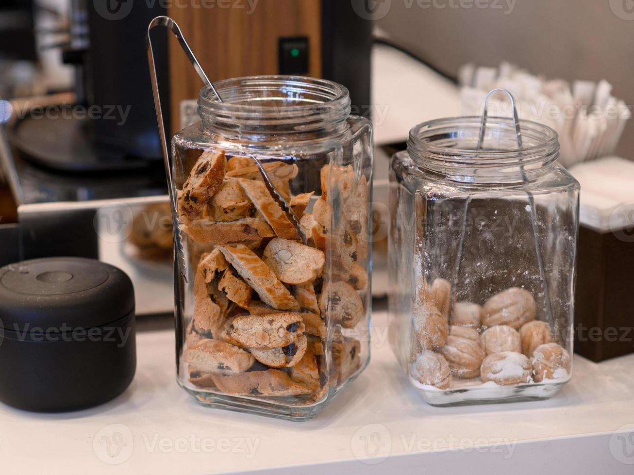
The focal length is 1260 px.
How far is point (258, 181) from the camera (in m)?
0.905
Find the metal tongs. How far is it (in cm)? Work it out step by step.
Location: (163, 138)
Edges: (153, 20), (303, 241)
Size in the image = sqrt((303 - 153)^2 + (241 - 20)^2) = 267 px
Physical size: about 20.0 cm
Depth = focal length * physical size / size in the image = 1260 * 20.0 / 267 = 94.4 cm
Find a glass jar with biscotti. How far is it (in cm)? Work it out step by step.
Location: (271, 245)
Edges: (269, 414), (277, 76)
Size in the image = sqrt((277 - 269)^2 + (414 - 76)^2) = 338 px
Physical size: about 24.6 cm
Depth = focal length * physical size / size in the image = 1260 * 24.6 / 338 = 91.7 cm
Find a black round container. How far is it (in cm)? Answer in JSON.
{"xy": [57, 334], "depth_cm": 92.3}
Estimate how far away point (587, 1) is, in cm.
118.7
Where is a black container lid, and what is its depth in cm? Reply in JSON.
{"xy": [56, 294], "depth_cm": 93.6}
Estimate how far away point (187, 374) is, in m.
0.955
